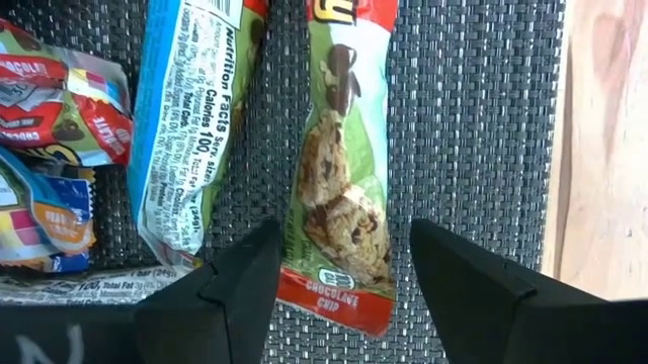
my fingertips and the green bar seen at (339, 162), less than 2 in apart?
yes

